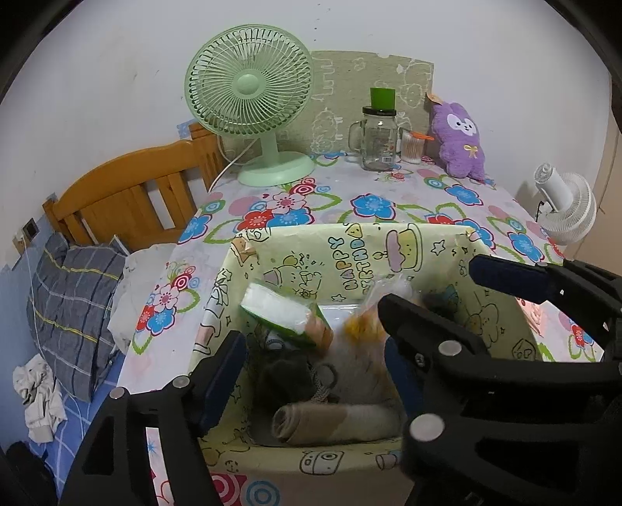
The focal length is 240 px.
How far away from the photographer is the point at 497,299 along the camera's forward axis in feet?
0.423

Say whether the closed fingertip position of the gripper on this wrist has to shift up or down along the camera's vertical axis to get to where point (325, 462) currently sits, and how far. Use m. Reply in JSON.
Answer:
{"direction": "down", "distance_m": 0.037}

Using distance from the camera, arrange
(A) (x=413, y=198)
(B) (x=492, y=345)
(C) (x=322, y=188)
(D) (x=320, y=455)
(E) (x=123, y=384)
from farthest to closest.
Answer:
(C) (x=322, y=188) → (A) (x=413, y=198) → (E) (x=123, y=384) → (B) (x=492, y=345) → (D) (x=320, y=455)

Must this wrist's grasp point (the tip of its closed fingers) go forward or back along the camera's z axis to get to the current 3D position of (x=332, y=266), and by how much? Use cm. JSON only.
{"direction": "forward", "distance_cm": 5.7}

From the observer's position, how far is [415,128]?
51.6cm

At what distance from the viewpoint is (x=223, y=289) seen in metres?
0.139

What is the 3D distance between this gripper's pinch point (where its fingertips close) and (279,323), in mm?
23

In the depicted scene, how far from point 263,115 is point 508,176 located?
80.6cm

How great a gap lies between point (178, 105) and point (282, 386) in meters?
0.674

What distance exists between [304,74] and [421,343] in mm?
406

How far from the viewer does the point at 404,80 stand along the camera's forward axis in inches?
16.55

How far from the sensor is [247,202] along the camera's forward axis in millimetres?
406

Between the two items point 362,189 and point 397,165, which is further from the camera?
point 397,165

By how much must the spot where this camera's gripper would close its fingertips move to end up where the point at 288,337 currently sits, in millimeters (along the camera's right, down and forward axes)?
(-15, 7, 16)

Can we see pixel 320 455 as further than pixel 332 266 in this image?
No

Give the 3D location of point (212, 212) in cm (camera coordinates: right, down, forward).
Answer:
(-18.3, -10.8, 39.6)

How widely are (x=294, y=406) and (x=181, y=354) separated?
0.162m

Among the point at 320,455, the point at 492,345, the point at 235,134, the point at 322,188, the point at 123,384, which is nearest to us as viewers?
the point at 320,455

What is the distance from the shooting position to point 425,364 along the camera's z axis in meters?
0.065

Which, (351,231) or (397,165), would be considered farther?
(397,165)

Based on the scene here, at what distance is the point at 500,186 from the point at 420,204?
0.322 metres

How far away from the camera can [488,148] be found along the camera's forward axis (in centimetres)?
52.2

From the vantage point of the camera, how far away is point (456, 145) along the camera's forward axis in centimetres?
42.9

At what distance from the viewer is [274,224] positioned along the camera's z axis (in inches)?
13.76

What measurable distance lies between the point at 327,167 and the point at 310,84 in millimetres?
208

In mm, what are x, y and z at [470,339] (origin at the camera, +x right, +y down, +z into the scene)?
(49, 21, 60)

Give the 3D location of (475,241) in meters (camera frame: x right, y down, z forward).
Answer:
(0.128, -0.024, 0.157)
